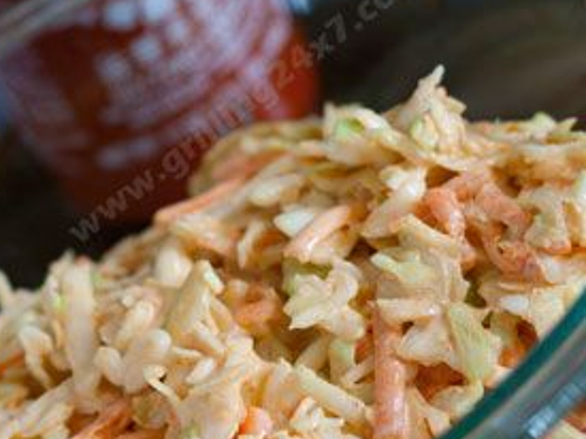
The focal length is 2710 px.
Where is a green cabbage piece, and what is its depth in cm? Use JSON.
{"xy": [474, 342], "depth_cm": 46.3}
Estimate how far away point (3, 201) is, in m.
0.579
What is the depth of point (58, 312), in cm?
50.7
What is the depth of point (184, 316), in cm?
48.5
